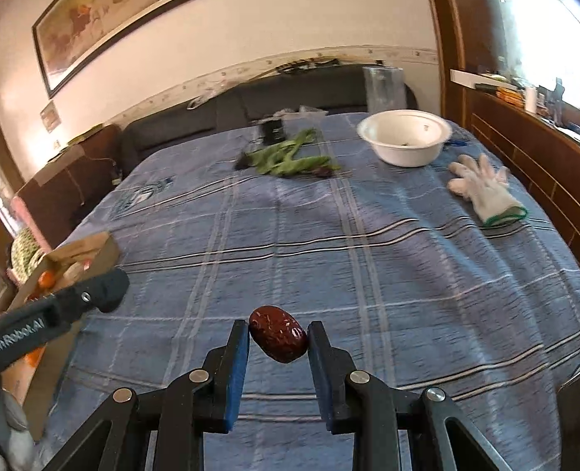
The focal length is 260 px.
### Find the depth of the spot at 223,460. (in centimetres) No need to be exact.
It's about 11 cm away.

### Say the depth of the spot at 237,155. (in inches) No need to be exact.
About 20 in.

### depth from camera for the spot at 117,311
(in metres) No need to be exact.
About 0.23 m from the camera.

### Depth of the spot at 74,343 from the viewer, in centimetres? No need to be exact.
Maybe 19 cm.

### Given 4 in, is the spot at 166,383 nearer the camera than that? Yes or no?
no

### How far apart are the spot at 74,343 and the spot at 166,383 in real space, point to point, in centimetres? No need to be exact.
My estimate is 15 cm.

